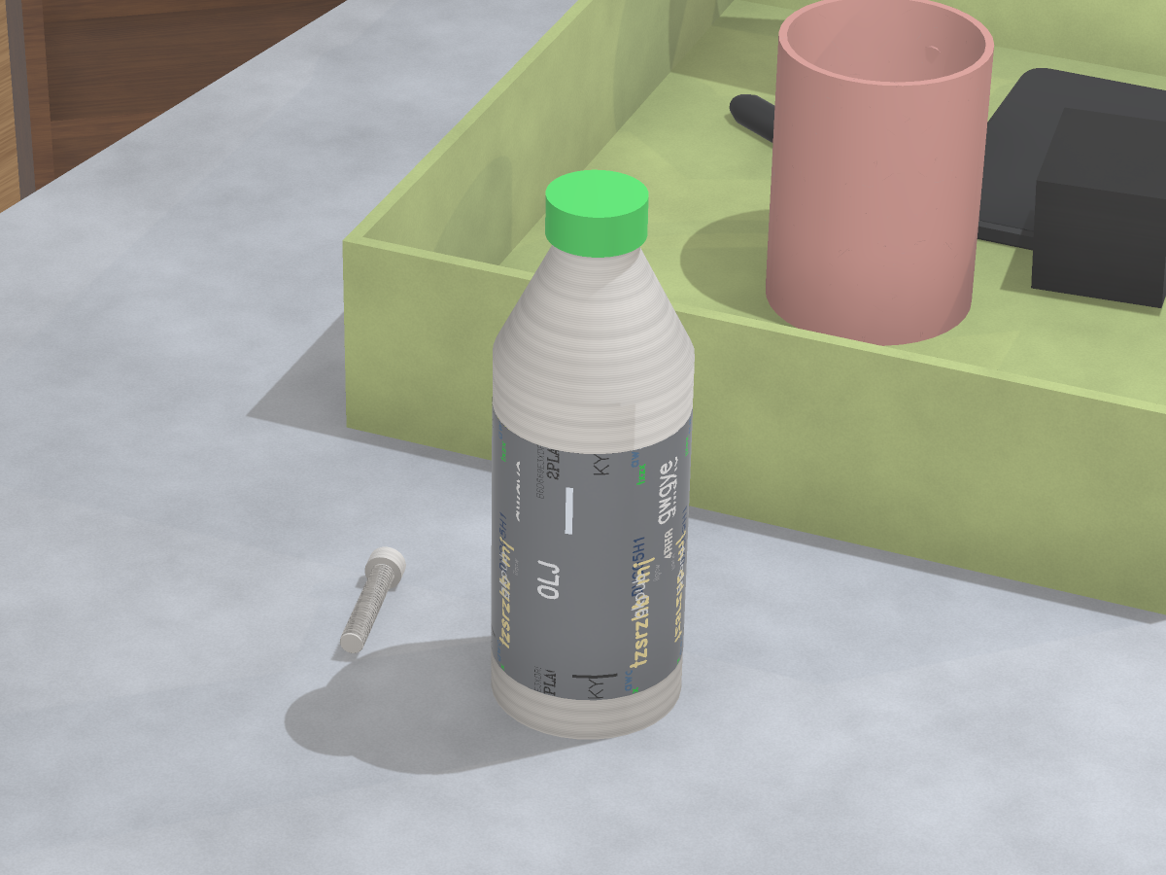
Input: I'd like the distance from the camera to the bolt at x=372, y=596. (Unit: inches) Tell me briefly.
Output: Its depth is about 43.6 in.
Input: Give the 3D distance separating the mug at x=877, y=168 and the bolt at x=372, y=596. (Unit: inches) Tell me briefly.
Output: 10.1 in or so.
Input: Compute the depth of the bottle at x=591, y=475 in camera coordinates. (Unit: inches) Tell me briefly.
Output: 39.8 in or so.
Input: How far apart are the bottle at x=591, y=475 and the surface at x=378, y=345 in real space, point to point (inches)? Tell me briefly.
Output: Somewhere around 7.9 in.
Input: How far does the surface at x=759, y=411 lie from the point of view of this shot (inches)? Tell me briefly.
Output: 45.1 in, roughly.
